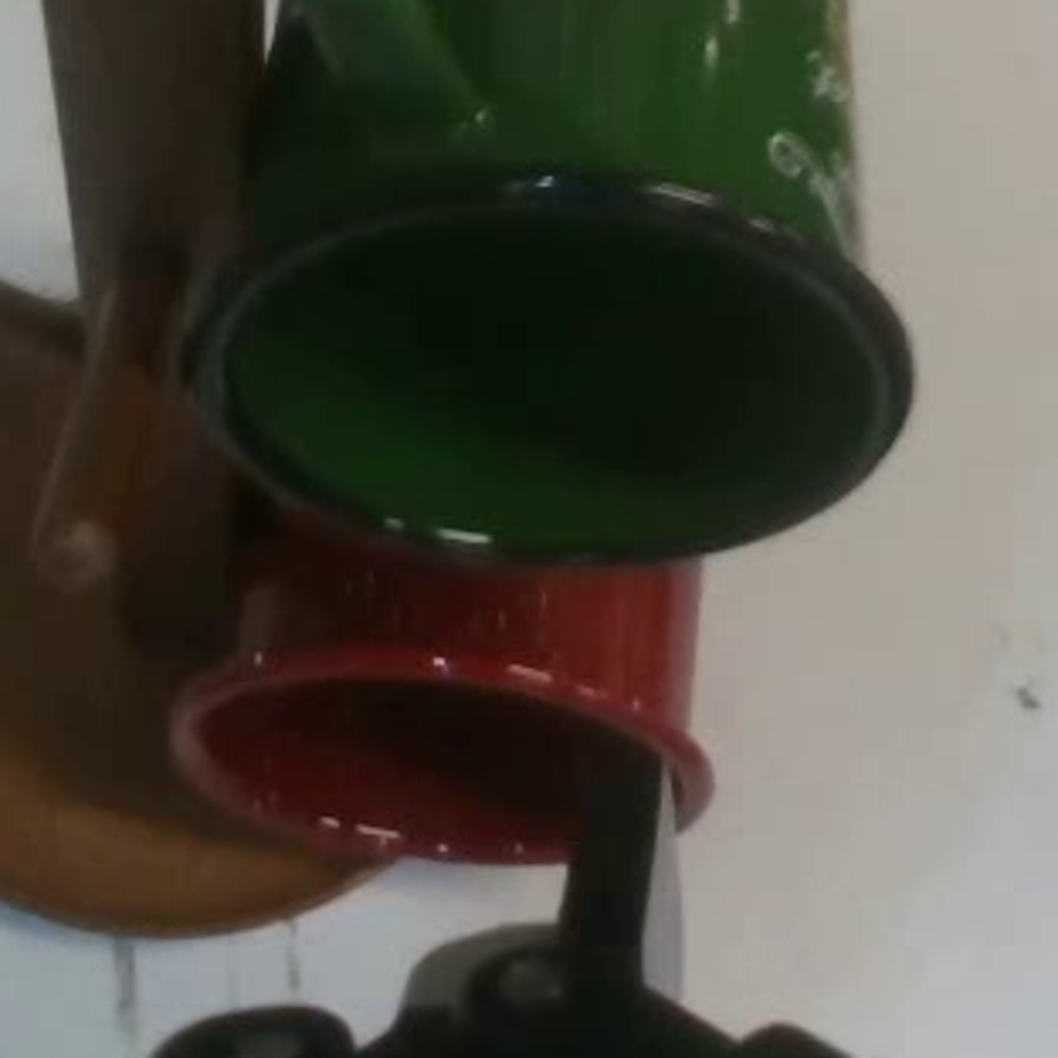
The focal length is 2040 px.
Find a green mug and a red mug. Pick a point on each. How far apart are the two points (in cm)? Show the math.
Green mug: pixel (551, 306), depth ~ 30.8 cm
Red mug: pixel (398, 744), depth ~ 42.4 cm
Offset in the image plane ~ 9.2 cm
Depth offset = 42.4 - 30.8 = 11.6 cm
Distance = sqrt(offset in the image plane**2 + depth offset**2) = sqrt(9.2**2 + 11.6**2) = 14.8 cm
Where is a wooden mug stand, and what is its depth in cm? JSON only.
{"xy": [45, 557], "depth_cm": 23.0}
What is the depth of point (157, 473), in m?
0.349
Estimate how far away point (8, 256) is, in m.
0.489
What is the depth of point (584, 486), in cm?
29.5
